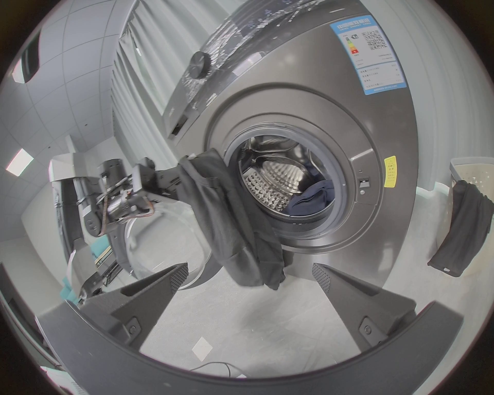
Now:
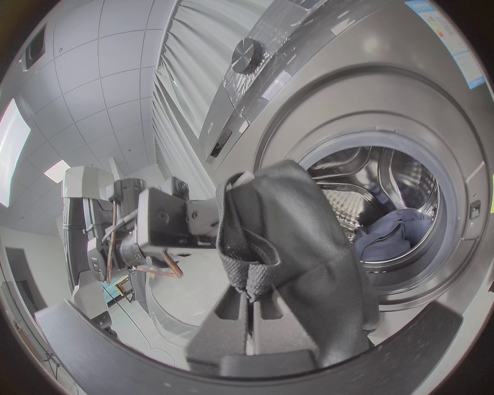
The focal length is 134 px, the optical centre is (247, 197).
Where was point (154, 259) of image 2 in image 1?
[137, 206]
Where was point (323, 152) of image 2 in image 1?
[245, 137]
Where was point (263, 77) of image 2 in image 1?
[209, 83]
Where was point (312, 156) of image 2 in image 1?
[238, 140]
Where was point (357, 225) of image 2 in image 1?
[293, 190]
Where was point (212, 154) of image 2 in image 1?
[173, 133]
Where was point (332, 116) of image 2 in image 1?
[251, 114]
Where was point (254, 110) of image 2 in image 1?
[203, 104]
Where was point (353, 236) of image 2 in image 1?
[292, 200]
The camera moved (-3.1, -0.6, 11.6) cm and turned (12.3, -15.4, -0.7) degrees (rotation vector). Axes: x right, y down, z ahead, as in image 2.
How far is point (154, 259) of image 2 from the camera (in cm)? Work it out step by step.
In image 1: (137, 206)
Lens distortion: too large to triangulate
Depth ≈ 11.9 cm
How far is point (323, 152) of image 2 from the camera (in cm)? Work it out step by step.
In image 1: (245, 137)
Lens distortion: too large to triangulate
Depth ≈ 16.0 cm
